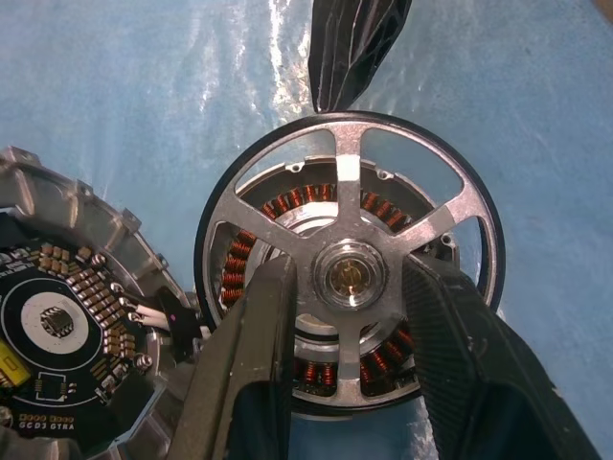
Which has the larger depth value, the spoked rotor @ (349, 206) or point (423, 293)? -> That's the spoked rotor @ (349, 206).
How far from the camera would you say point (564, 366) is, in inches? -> It's roughly 5.6 inches from the lens.
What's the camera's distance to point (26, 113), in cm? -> I'd estimate 24.3 centimeters.
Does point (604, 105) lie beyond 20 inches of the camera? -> No.
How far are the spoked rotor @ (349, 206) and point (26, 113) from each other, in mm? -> About 250 millimeters, straight-line.
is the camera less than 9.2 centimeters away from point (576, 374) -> No.
